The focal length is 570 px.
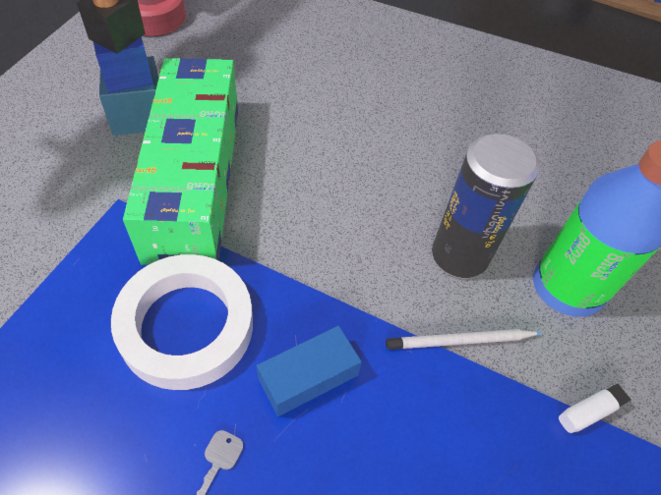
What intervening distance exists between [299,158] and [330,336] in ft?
0.73

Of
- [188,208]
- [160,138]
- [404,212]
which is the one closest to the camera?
[188,208]

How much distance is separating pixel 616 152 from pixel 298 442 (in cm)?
45.6

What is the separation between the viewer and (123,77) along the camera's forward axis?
0.55 metres

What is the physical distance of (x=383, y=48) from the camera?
708 mm

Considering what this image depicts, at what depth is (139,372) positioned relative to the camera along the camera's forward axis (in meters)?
0.43

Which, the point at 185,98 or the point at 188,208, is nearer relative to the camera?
the point at 188,208

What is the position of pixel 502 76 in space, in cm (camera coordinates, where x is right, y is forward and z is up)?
(20.3, 68.9, 20.4)

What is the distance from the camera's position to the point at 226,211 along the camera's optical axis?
1.806 ft

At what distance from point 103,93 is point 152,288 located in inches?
8.65

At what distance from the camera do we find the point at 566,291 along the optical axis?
487 mm

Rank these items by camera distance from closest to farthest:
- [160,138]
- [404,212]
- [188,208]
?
[188,208], [160,138], [404,212]

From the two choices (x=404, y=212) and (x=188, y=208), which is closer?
(x=188, y=208)

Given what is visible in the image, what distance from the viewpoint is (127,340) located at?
0.44 meters

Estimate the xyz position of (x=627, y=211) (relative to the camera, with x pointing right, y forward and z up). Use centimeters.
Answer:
(20.5, 41.0, 2.5)

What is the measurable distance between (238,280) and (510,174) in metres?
0.23

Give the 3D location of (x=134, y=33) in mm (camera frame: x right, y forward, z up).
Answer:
(-186, 527, 203)

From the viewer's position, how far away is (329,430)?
43.5cm

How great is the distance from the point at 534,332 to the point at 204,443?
0.932 feet

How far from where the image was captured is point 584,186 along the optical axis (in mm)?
596

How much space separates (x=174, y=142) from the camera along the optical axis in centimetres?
50.2

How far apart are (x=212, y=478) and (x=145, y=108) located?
14.65 inches

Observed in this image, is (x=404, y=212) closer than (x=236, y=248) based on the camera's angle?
No
